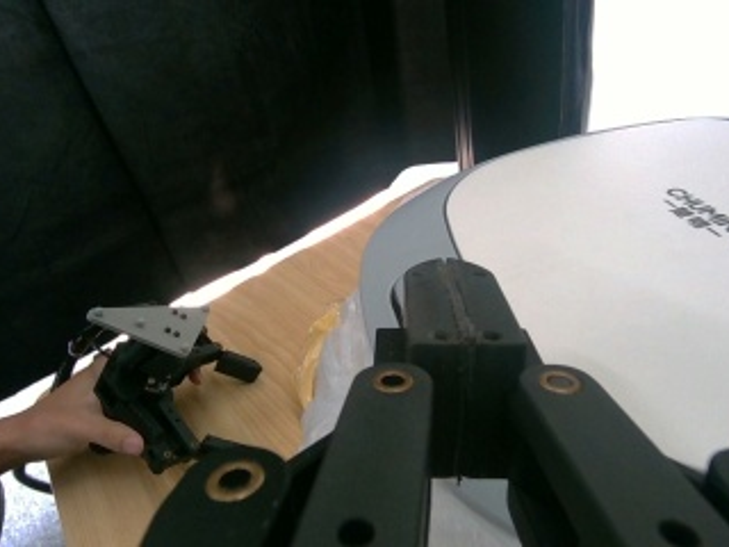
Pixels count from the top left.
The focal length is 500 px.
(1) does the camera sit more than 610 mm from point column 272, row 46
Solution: yes
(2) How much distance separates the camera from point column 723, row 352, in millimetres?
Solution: 115 mm
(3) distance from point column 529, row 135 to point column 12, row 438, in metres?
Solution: 1.481 m
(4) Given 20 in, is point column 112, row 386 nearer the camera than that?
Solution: yes
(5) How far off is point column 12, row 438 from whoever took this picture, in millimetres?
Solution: 405 mm
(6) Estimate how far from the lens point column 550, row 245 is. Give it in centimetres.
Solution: 16.2 cm
